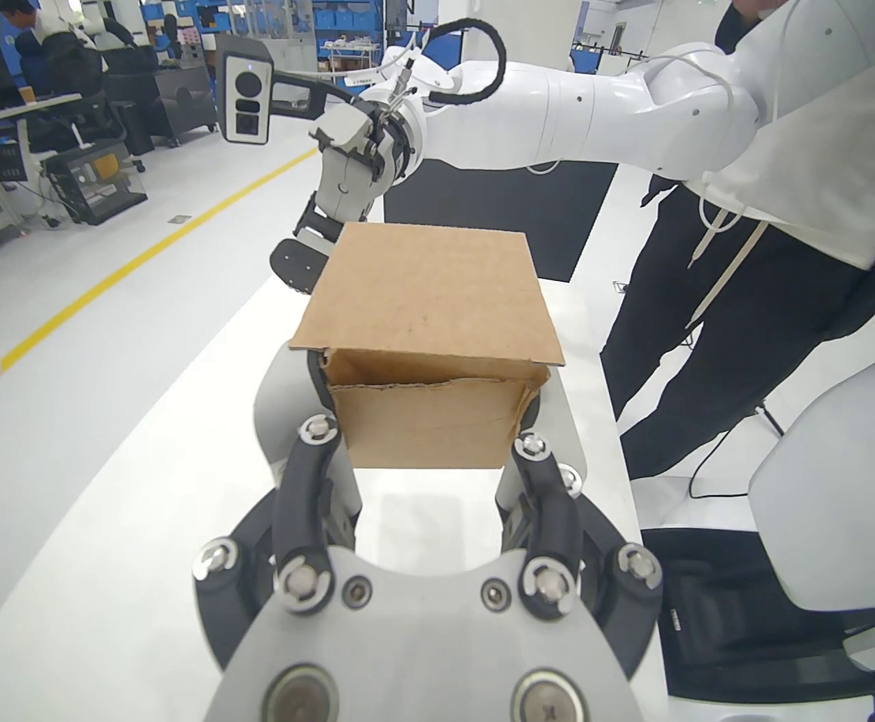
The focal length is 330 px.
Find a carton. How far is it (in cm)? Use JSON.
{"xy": [424, 299], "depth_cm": 11.3}
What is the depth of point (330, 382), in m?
0.104
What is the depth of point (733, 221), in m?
0.513
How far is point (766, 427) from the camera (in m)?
1.267
